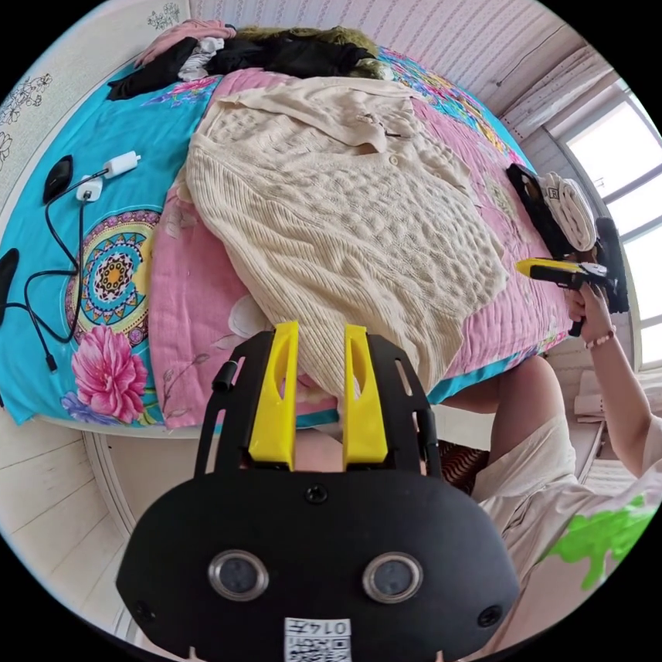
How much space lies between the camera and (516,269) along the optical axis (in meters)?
0.397

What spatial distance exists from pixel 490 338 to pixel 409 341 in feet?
0.700

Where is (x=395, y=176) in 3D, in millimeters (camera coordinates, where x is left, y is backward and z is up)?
(-108, -290, 249)

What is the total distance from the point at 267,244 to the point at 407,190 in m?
0.246

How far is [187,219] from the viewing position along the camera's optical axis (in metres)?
0.191

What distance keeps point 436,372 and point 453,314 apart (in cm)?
8.3

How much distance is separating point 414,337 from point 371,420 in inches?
8.02

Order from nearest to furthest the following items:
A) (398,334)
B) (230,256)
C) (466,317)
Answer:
(230,256) → (398,334) → (466,317)

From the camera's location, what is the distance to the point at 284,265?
20.5 cm

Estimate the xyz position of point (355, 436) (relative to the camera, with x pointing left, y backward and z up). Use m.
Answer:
(-0.008, -0.067, -0.035)

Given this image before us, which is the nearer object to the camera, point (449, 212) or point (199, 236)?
point (199, 236)

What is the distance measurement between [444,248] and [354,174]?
0.176 meters

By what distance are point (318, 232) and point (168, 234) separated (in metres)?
0.170

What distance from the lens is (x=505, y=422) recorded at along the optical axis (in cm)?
40.3

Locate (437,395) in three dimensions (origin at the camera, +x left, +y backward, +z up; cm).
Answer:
(-18.6, -34.4, -11.2)

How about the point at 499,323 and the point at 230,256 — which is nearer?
the point at 230,256

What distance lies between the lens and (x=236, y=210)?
195 millimetres

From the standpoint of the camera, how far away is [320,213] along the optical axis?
23.1 cm

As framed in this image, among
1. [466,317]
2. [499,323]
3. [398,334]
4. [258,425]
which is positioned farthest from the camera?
[499,323]

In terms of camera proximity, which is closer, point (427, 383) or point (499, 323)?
point (427, 383)

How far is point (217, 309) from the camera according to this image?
0.653ft

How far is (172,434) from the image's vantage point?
0.237m

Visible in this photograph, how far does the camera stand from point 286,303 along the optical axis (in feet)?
0.668
